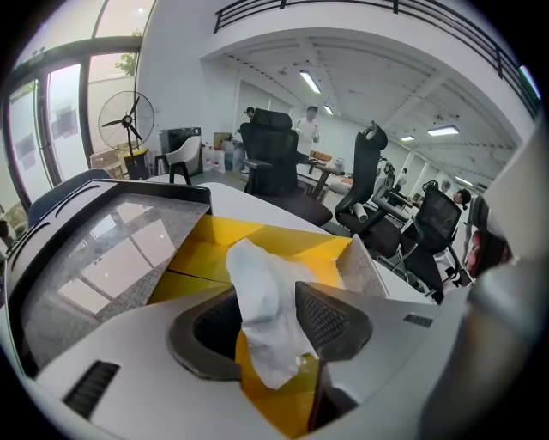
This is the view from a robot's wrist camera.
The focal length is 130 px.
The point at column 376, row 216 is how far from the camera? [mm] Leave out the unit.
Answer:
629
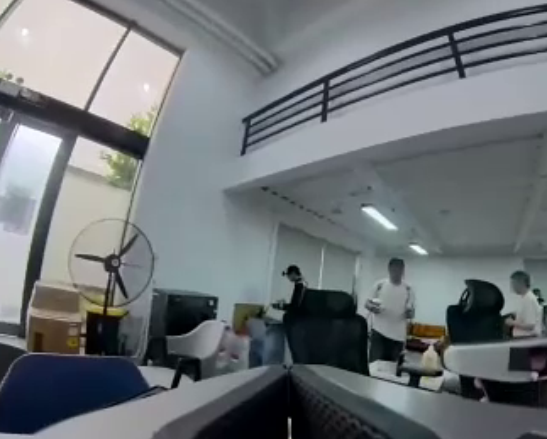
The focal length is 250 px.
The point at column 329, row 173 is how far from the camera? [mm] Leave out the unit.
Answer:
3377
